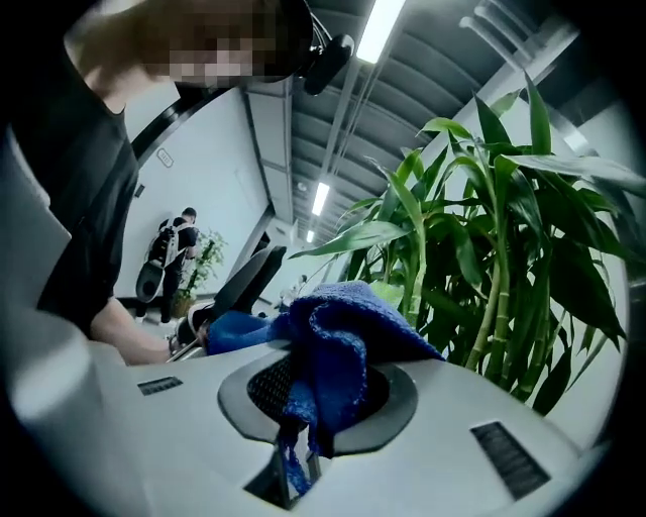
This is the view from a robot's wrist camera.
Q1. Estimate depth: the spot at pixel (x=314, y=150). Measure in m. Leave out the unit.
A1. 2.40

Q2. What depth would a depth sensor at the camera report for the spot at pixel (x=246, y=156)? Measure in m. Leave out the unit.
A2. 2.69

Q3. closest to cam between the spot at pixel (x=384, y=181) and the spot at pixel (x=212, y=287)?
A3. spot at pixel (x=384, y=181)

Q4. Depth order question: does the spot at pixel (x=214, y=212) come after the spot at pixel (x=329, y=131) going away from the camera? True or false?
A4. True

